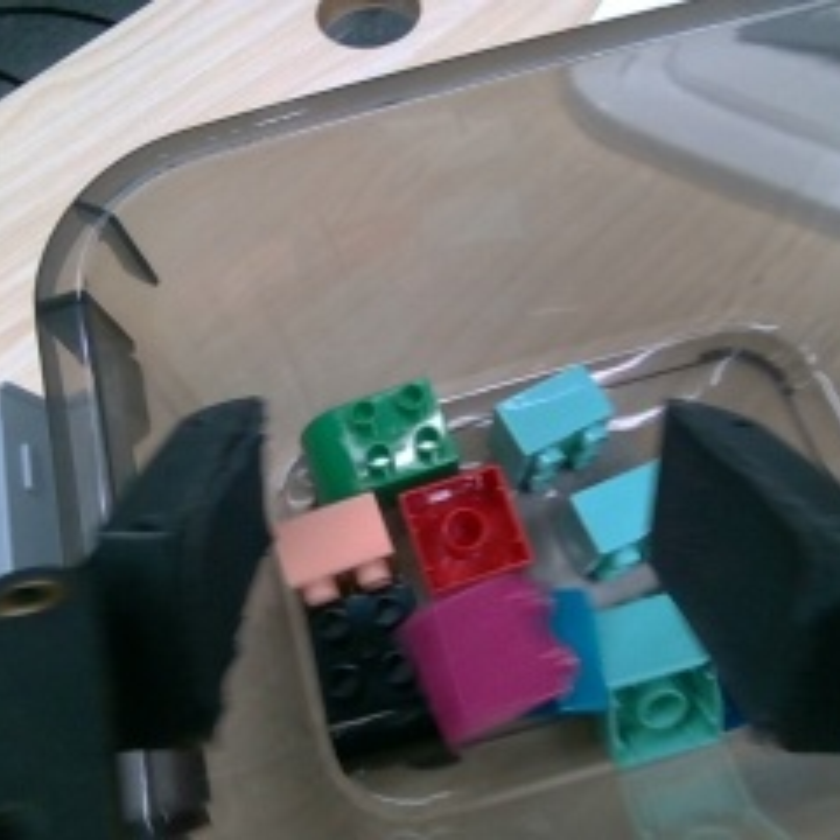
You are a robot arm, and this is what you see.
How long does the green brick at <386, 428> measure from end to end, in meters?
It measures roughly 0.046 meters.
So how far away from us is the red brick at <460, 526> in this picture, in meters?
Depth: 0.227 meters.
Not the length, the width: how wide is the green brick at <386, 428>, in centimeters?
The green brick at <386, 428>: about 3.2 centimeters.
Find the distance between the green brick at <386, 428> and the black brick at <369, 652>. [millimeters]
~69 millimeters
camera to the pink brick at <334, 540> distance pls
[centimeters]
22.0 centimeters.
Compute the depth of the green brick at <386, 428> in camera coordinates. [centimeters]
That's 24.3 centimeters.
